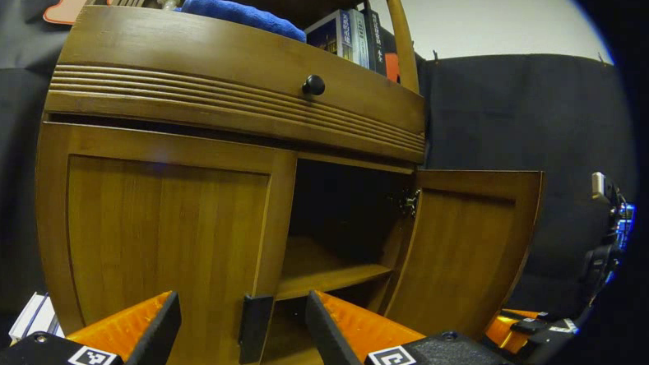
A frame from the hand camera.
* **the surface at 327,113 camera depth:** 30cm.
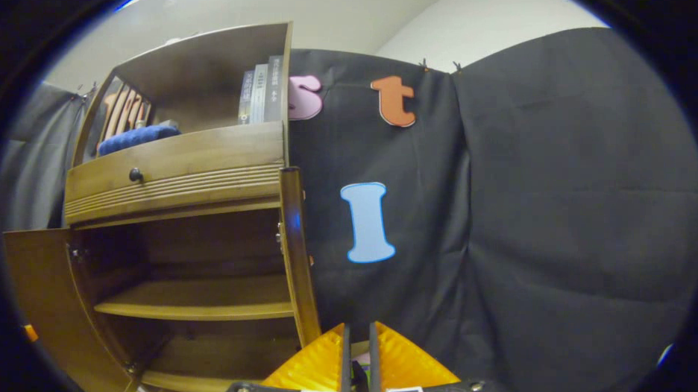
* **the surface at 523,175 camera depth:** 64cm.
